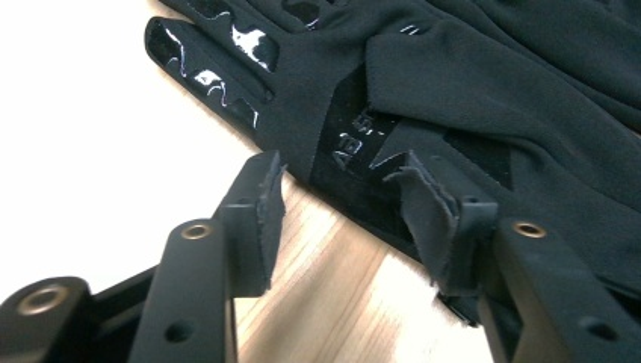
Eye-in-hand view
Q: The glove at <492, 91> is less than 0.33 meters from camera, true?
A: yes
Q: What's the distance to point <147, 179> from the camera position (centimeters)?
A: I'd estimate 11.5 centimeters.
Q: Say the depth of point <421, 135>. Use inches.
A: 4.9 inches or so.
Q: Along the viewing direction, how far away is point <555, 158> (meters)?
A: That's 0.133 meters.
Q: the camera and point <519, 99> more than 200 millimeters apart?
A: no
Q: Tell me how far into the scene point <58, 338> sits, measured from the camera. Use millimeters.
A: Its depth is about 48 millimeters.
